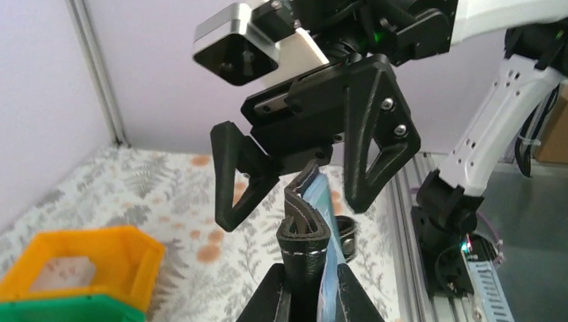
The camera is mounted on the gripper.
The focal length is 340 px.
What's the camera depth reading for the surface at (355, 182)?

6.7 inches

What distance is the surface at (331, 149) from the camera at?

10.2 inches

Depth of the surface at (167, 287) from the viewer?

21.4 inches

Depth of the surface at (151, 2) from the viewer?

29.2 inches

